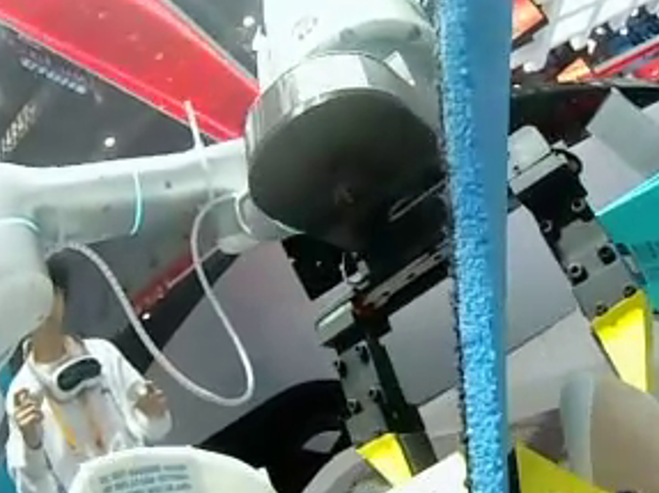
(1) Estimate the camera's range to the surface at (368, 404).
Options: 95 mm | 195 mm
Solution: 195 mm
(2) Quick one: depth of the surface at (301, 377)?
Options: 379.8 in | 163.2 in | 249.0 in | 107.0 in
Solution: 107.0 in
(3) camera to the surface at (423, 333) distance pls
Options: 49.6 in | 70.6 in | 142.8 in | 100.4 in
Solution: 100.4 in
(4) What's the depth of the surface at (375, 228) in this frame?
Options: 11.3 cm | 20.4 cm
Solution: 20.4 cm
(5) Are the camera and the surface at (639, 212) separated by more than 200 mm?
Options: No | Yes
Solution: Yes
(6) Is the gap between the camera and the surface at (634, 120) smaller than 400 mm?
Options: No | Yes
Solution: No
